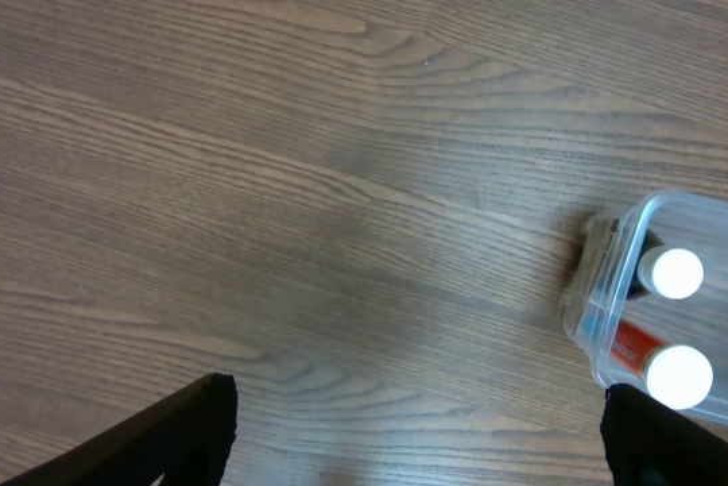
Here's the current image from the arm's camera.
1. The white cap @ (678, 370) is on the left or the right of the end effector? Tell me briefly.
Looks like right.
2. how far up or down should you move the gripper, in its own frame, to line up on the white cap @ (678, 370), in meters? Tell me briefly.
It's 0.090 m down.
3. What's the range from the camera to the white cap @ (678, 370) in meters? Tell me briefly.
About 0.231 m.
